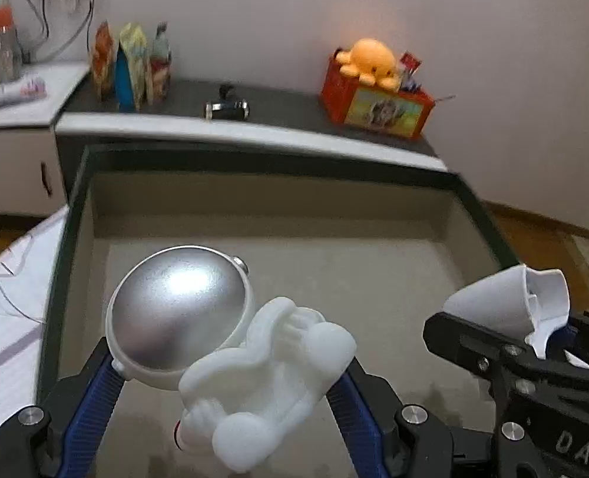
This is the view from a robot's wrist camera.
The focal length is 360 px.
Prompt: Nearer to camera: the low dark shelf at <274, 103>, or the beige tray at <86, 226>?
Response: The beige tray

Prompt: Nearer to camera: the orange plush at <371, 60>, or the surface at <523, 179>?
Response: The orange plush at <371, 60>

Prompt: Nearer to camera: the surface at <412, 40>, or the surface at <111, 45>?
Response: The surface at <111, 45>

